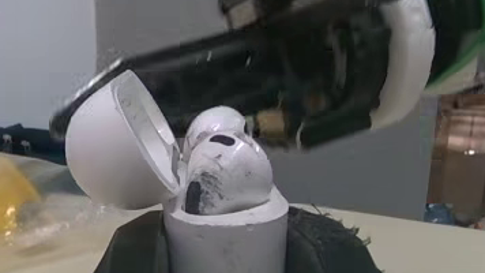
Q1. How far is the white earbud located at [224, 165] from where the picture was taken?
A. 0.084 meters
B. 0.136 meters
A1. A.

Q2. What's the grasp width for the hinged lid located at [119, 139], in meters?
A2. 0.019 meters

